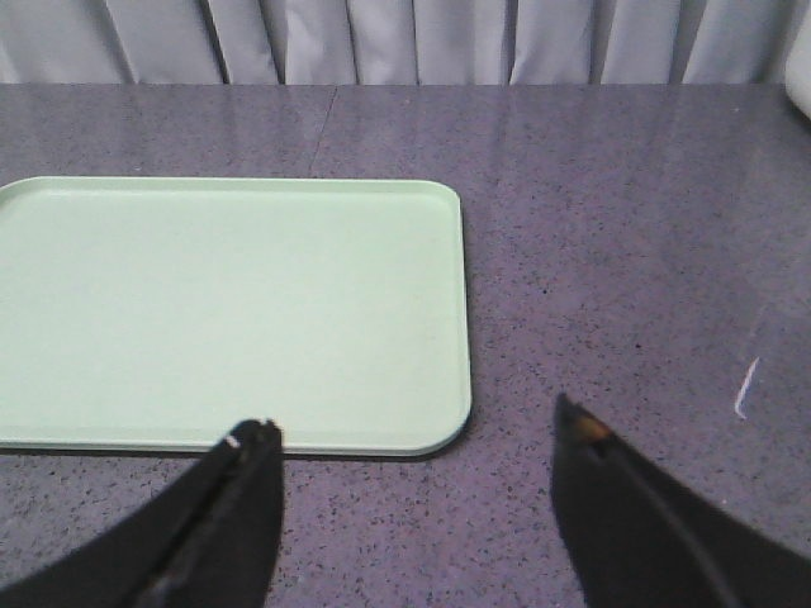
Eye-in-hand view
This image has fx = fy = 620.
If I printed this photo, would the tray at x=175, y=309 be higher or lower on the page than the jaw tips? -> higher
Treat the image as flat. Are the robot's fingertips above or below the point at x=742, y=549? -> above
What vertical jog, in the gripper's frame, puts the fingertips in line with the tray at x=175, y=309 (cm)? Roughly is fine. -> 8 cm down
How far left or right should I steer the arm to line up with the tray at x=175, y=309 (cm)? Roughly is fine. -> 15 cm left
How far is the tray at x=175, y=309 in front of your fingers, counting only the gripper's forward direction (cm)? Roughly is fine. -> 28 cm
